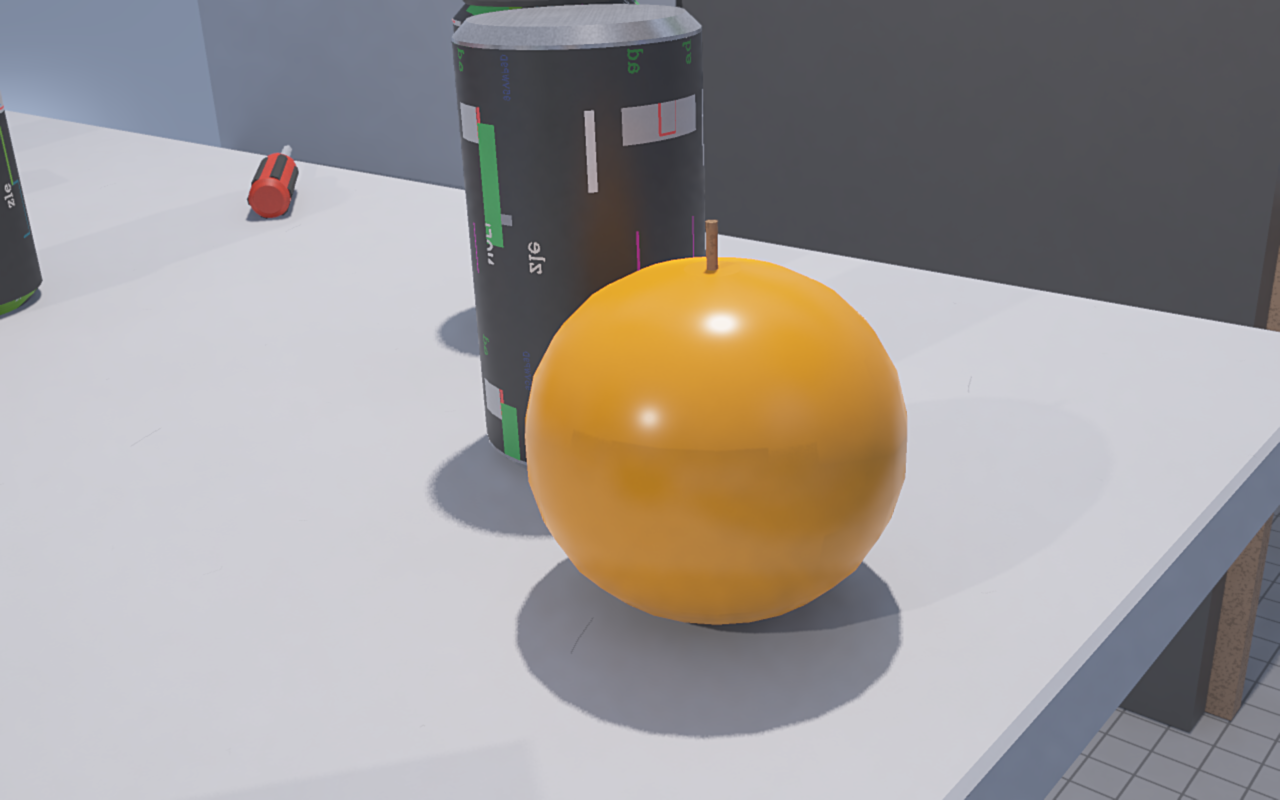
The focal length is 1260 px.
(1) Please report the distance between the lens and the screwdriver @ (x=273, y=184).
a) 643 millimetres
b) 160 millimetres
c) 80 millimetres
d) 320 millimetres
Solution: a) 643 millimetres
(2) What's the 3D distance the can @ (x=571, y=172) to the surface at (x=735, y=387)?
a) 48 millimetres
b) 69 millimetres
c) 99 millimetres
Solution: c) 99 millimetres
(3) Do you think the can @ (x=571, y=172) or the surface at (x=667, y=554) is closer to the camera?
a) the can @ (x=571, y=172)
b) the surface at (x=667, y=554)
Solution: b) the surface at (x=667, y=554)
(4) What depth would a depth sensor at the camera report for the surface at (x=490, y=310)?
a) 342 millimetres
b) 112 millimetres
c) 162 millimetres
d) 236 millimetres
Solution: a) 342 millimetres
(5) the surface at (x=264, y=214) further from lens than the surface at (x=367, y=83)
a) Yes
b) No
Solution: b) No
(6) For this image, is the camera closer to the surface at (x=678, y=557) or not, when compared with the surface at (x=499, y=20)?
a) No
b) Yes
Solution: b) Yes
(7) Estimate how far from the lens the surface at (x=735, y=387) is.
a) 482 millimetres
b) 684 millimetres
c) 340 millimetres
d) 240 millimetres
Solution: d) 240 millimetres
